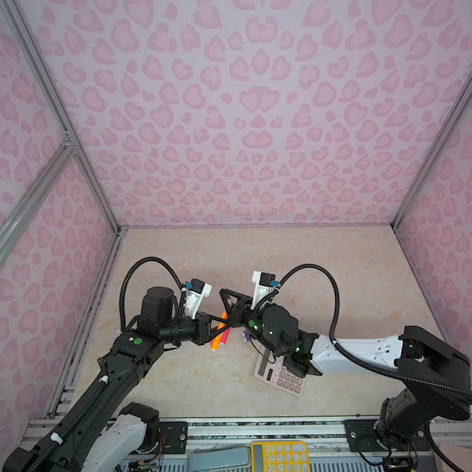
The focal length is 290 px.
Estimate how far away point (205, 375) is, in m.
0.853
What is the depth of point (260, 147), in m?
1.004
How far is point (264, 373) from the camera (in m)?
0.828
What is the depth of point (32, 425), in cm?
78.7
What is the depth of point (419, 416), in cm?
54.4
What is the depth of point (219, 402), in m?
0.809
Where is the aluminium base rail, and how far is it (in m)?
(170, 434), 0.749 m
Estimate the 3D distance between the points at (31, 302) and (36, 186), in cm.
31.6
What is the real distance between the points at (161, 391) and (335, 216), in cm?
92.3
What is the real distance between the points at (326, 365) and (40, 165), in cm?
90.6
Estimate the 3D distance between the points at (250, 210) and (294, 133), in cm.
35.1
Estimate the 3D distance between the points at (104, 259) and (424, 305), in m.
1.202
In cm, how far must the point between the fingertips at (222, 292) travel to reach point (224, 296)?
1.2
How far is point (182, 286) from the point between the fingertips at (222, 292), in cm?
11.7
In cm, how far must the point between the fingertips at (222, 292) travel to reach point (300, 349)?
24.1
